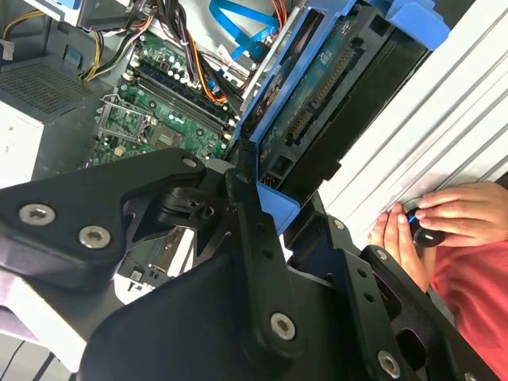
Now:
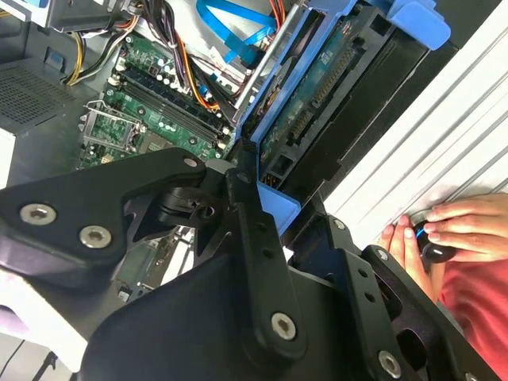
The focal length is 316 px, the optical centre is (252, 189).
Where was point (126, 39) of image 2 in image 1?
[140, 37]
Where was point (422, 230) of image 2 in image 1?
[414, 216]
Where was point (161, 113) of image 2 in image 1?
[171, 107]
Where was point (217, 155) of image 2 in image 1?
[223, 146]
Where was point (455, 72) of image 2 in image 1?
[442, 69]
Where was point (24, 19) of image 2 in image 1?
[59, 19]
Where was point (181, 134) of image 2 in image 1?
[189, 126]
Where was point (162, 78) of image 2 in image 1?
[173, 73]
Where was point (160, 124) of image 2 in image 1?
[170, 116]
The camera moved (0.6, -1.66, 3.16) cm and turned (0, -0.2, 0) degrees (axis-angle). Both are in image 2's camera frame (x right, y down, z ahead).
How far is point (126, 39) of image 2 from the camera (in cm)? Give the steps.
Same point in image 1: (140, 37)
Lens distortion: small
Without the rotation = (140, 37) rotated by (0, 0.2, 0) degrees = (141, 37)
Parallax in x = 141 - 126 = 15 px
Pixels from centre = 141 - 252 = -111 px
Depth = (focal length · move right - pixels from centre · move ahead) / parallax = (316 · 0.6 - (-111) · 3.16) / 15 = (189.6 - (-350.76)) / 15 = 540.36 / 15 = 36.0 cm
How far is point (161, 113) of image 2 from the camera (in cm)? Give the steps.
Same point in image 1: (171, 107)
Lens distortion: small
Without the rotation = (171, 107) rotated by (0, 0.2, 0) degrees = (172, 107)
Parallax in x = 172 - 161 = 11 px
Pixels from centre = 172 - 252 = -80 px
Depth = (focal length · move right - pixels from centre · move ahead) / parallax = (316 · 0.6 - (-80) · 3.16) / 11 = (189.6 - (-252.8)) / 11 = 442.4 / 11 = 40.2 cm
